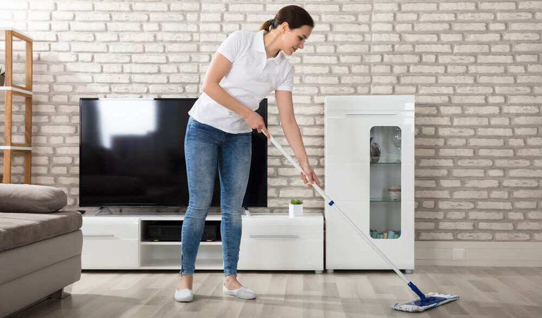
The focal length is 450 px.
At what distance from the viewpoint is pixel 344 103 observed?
286cm

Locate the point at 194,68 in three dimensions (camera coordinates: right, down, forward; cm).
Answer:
(-55, -64, 320)

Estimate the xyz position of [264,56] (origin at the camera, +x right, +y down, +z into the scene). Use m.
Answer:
(-0.03, -0.46, 2.01)

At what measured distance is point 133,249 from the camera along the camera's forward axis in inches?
111

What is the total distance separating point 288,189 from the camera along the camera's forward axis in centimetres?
316

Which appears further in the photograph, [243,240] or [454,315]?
[243,240]

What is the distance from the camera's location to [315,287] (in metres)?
2.45

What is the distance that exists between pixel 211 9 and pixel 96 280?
196cm

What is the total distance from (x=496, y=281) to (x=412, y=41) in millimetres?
1674

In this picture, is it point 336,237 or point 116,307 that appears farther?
point 336,237

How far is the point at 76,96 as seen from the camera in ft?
10.5

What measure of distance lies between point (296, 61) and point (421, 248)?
1.58 m

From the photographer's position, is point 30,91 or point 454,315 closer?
point 454,315

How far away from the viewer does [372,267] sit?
281cm

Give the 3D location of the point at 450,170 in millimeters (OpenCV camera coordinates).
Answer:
(1262, 82, 3143)

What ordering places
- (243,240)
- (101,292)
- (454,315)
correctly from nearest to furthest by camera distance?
1. (454,315)
2. (101,292)
3. (243,240)

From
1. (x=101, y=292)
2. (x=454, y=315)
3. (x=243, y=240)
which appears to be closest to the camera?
(x=454, y=315)

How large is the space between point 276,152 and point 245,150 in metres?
0.99

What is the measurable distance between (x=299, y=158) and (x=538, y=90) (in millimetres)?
2068

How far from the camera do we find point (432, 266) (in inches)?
121

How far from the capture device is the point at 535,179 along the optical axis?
312 centimetres

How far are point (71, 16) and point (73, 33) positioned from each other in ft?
0.43

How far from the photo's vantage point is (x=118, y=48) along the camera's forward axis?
3215mm
